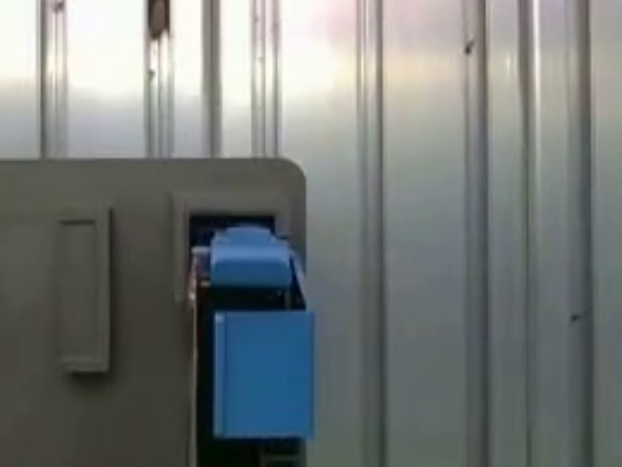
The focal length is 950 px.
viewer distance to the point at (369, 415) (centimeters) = 36.8
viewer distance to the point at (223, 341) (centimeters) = 19.5
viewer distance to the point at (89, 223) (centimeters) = 33.3
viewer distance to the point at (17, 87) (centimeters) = 34.4
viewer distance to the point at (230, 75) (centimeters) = 35.3
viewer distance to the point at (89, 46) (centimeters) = 34.6
